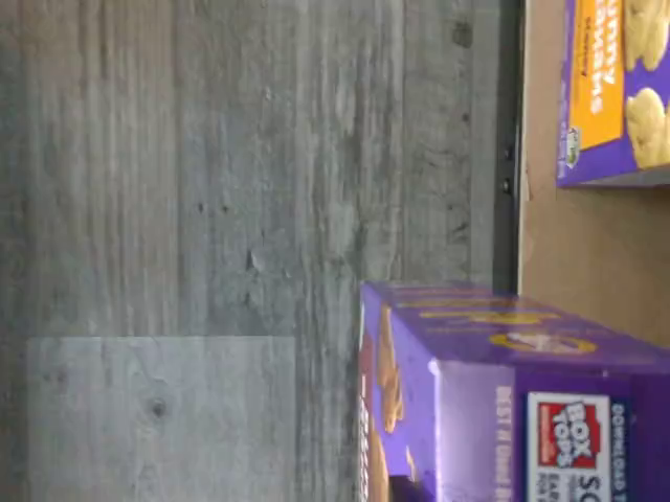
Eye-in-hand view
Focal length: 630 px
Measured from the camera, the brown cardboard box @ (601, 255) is 37.9 cm away.
